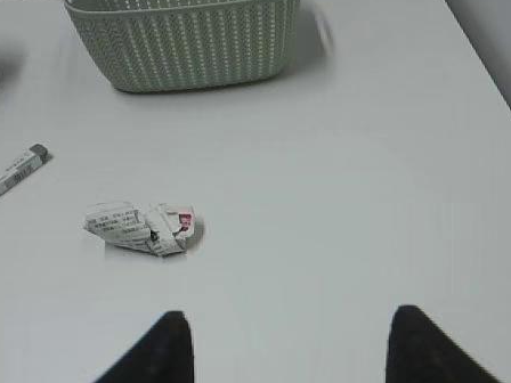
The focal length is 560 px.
alignment offset from the tool axis to the basket near (155, 38) - 11.0cm to the left; 2.8cm up
end effector advance needed to reach the basket near (155, 38) - 41.5cm
